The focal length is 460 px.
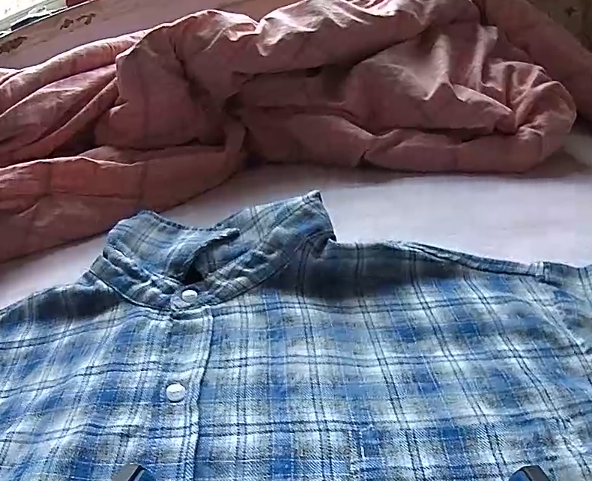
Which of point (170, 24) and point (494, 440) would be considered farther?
point (170, 24)

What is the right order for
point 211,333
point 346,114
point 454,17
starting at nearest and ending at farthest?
point 211,333 < point 346,114 < point 454,17

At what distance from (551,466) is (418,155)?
0.396 meters

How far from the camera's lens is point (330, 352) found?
0.882 feet

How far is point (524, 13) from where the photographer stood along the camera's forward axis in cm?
67.5

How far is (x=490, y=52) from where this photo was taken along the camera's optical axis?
1.961ft

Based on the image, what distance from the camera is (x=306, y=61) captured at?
55.2 centimetres

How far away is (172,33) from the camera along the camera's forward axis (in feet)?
1.649

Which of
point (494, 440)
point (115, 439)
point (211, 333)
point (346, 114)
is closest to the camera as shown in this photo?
point (494, 440)

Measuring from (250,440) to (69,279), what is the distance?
10.76 inches

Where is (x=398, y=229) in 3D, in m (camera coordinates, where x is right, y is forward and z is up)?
(0.089, 0.400, 0.011)

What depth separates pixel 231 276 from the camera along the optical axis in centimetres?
33.9

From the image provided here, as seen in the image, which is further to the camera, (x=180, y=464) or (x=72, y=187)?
(x=72, y=187)

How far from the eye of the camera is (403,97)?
20.68 inches

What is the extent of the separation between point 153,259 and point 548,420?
0.310 metres

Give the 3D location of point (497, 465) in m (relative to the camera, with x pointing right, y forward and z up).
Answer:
(0.095, 0.181, -0.102)

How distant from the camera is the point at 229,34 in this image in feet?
1.698

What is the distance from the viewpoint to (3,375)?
284mm

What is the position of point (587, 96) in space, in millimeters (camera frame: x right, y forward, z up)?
(498, 671, 285)

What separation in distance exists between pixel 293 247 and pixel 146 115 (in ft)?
0.991

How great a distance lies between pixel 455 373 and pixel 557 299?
10.7cm

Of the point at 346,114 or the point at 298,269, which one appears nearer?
the point at 298,269

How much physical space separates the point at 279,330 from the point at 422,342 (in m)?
0.092
